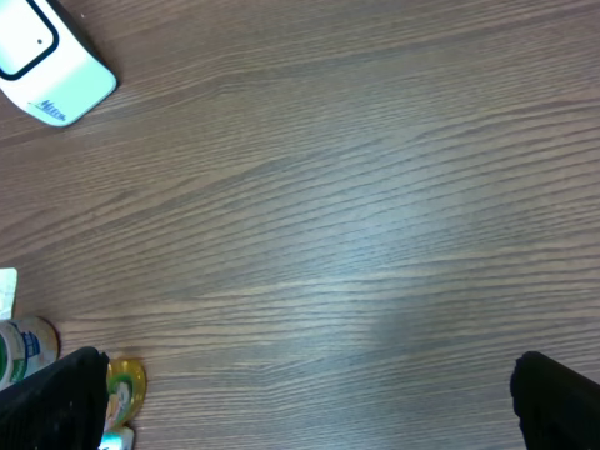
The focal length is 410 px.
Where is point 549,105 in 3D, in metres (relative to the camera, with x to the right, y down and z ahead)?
(0.226, -0.108, 0.352)

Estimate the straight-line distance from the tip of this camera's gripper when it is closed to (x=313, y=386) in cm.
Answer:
29.5

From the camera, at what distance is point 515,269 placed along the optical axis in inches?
13.48

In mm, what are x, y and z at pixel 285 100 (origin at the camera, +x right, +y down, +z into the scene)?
(-14, -125, 408)

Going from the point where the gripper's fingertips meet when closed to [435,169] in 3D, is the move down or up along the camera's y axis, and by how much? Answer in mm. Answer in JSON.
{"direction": "up", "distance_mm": 86}

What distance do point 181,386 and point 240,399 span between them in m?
0.060

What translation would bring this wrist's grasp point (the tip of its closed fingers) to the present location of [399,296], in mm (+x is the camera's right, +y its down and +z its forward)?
(85, 30, 266)

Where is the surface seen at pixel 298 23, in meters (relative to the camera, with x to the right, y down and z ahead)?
(-0.002, -0.208, 0.415)

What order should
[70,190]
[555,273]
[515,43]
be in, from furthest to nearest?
[70,190] > [515,43] > [555,273]

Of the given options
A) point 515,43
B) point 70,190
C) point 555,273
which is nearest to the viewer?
point 555,273

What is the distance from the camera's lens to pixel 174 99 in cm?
43.5

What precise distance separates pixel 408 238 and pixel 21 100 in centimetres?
39.5

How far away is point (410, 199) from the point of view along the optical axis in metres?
0.369

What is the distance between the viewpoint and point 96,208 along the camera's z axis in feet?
1.441

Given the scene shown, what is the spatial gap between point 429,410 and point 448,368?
4.0cm

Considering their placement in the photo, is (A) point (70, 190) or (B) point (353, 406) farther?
(A) point (70, 190)

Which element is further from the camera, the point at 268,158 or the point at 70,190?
the point at 70,190

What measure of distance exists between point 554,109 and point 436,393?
273mm

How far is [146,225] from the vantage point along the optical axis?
42.4 centimetres

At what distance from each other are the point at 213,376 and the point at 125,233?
0.172m

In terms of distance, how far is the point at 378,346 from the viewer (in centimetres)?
36.0

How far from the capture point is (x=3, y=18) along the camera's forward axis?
1.292ft

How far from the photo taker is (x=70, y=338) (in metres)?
0.427

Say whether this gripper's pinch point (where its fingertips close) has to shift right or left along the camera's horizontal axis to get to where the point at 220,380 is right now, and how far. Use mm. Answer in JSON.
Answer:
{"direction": "left", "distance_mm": 79}

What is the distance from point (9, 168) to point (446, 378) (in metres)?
0.511

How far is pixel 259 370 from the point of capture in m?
0.381

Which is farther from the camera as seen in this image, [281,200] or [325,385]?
[281,200]
